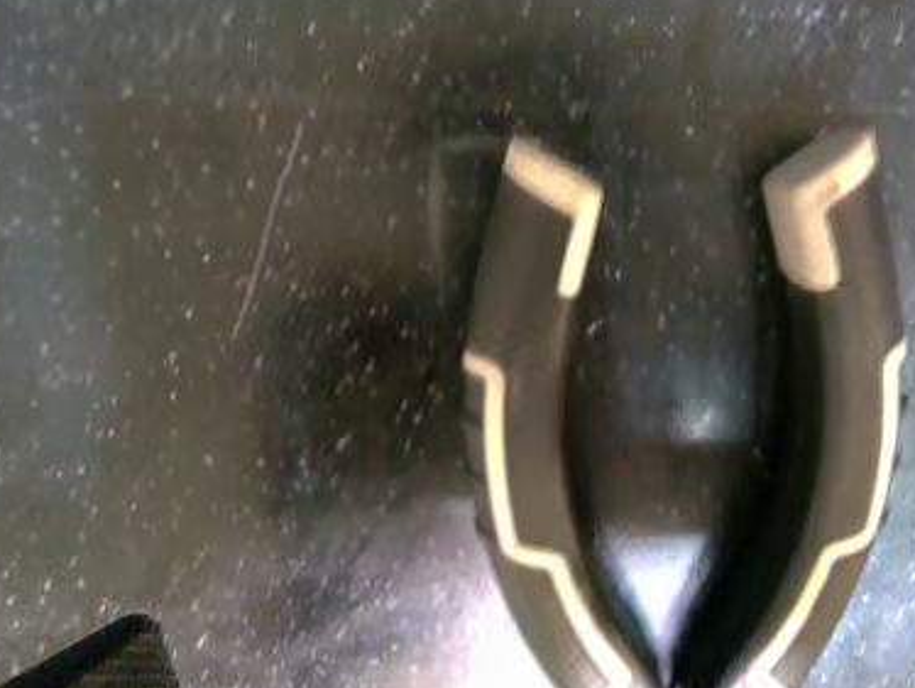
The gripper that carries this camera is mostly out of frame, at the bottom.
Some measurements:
Distance from the fingertips to the spread handles at (x=537, y=459): 1.0 in.
